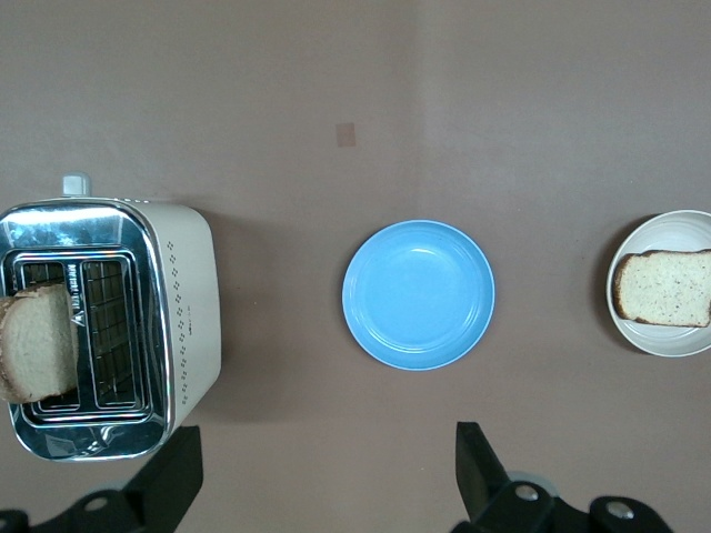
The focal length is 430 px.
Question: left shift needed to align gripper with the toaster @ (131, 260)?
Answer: yes

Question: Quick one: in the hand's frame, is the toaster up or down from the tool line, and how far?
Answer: It's 5.2 cm up.

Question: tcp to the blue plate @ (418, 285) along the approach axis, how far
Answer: Looks like 41.0 cm.

